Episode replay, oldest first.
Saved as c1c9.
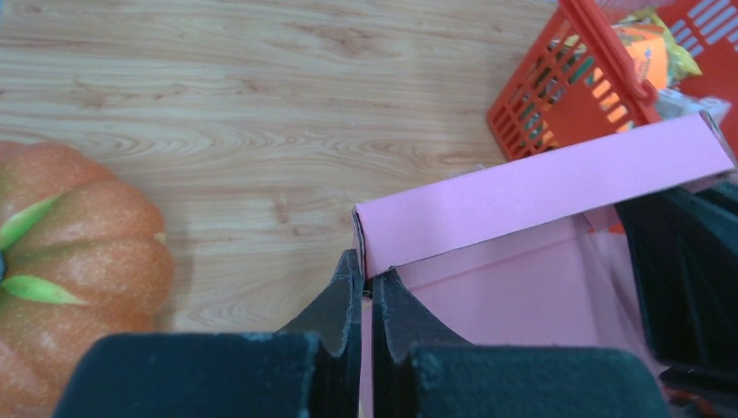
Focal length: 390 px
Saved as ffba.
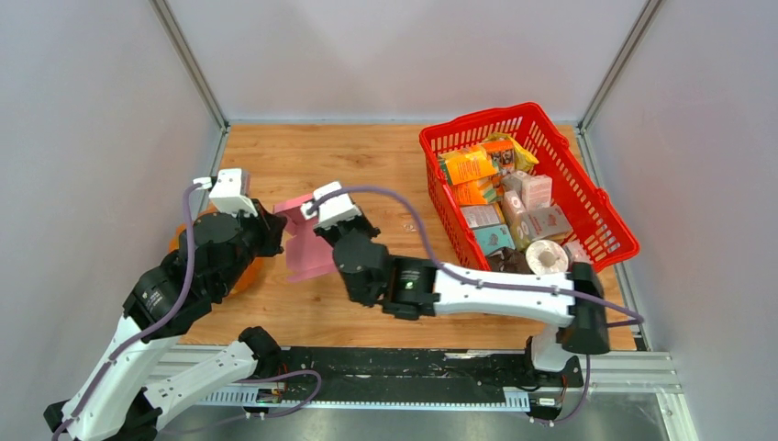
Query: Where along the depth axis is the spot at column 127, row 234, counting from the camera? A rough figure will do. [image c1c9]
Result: Around 0.32 meters
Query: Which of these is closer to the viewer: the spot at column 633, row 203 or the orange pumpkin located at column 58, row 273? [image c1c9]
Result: The spot at column 633, row 203
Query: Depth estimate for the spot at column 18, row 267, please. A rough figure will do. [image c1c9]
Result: Around 0.28 meters
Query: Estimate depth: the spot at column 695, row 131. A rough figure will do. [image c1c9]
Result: Around 0.13 meters
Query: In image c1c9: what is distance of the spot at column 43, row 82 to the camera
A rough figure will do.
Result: Around 0.46 meters
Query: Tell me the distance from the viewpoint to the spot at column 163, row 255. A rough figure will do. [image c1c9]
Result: Around 0.35 meters
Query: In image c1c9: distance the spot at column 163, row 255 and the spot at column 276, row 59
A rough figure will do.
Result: Around 0.33 meters
